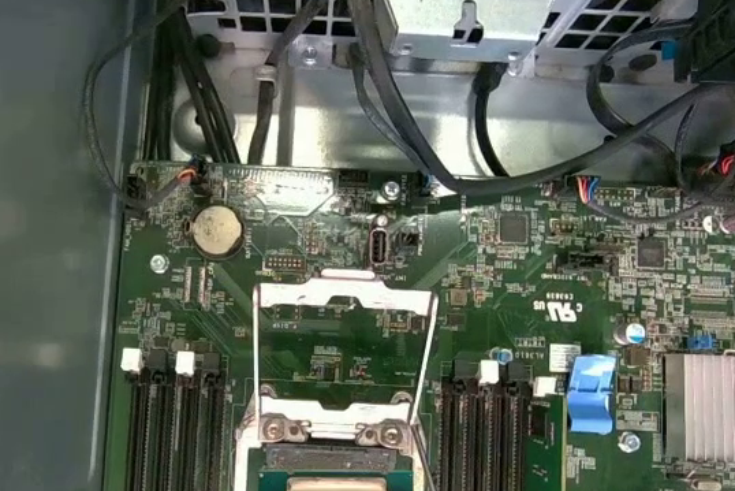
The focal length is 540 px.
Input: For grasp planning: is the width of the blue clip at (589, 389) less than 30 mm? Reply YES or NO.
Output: YES.
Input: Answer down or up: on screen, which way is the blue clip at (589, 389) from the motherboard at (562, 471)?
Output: up
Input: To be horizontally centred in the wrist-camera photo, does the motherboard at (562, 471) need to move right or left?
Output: left
